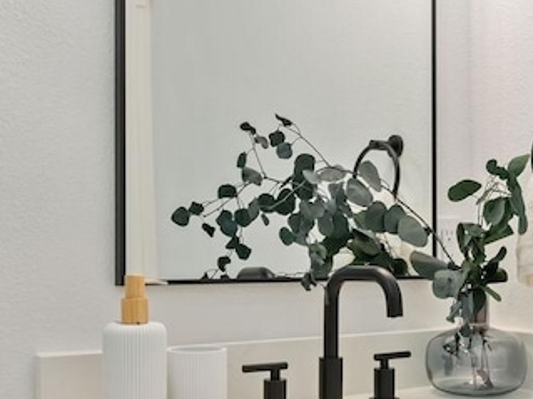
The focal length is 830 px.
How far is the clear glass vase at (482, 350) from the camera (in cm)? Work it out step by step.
Opposite edges: (425, 354), (527, 354)
True span ≈ 17.2 cm
Apparent span = 527 - 425 = 102 px
Distance = focal length * true span / apparent span = 830 * 17.2 / 102 = 140.0 cm
